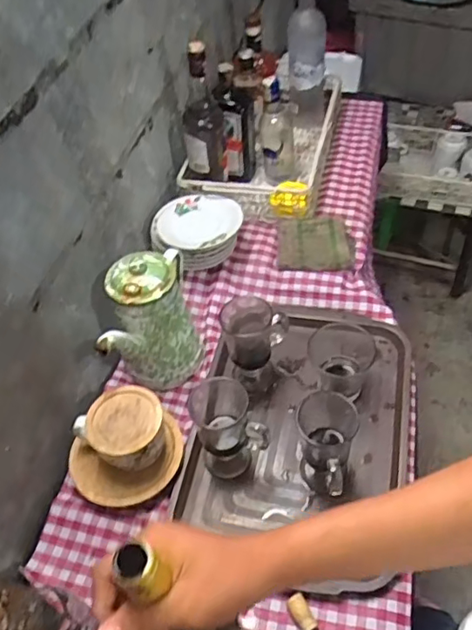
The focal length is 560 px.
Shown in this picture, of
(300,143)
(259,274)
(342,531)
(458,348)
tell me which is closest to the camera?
(342,531)

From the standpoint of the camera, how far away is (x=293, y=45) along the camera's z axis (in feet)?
3.708

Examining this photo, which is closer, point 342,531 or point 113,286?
point 342,531

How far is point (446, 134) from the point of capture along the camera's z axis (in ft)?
5.455

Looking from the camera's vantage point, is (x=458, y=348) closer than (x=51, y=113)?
No

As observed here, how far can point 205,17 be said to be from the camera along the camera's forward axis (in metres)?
1.135

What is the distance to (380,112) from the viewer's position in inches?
48.93

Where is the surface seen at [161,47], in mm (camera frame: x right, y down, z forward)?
(-124, -448, 954)

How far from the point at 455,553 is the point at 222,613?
170 mm

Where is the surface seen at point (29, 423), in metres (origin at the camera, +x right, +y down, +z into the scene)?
(-0.269, 0.141, 0.732)

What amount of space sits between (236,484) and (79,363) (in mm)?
291

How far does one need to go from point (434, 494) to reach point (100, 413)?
1.538ft

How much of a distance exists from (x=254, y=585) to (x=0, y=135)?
51.3cm

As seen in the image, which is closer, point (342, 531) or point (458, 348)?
point (342, 531)

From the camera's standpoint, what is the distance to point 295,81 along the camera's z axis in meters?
1.172

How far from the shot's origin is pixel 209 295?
98.4cm

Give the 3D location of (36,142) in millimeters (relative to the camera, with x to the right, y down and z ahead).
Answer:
(-232, -200, 662)

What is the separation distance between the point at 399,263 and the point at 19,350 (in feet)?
5.057

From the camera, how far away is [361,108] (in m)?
1.256

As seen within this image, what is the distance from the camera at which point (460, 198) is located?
1.590 m

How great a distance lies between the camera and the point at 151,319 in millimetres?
778

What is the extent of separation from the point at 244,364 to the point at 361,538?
45.6 centimetres

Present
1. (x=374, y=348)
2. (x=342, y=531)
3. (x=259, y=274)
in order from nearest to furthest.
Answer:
(x=342, y=531)
(x=374, y=348)
(x=259, y=274)
